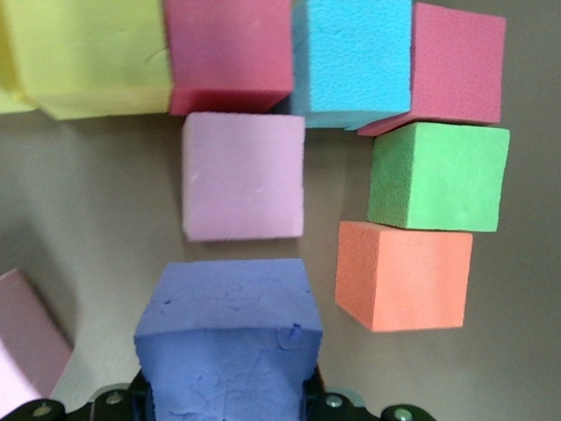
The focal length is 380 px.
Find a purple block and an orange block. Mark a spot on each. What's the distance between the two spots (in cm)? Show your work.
Purple block: pixel (226, 373), depth ≈ 12.5 cm
Orange block: pixel (403, 275), depth ≈ 21.7 cm
Difference across the image ≈ 9.8 cm
Depth difference = 21.7 - 12.5 = 9.2 cm
Straight-line distance = √(difference across the image² + depth difference²) = √(9.8² + 9.2²) = 13.4 cm
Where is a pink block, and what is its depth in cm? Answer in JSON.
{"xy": [242, 176], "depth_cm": 18.7}
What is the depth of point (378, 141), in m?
0.257
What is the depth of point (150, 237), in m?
0.238
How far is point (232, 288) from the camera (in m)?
0.144
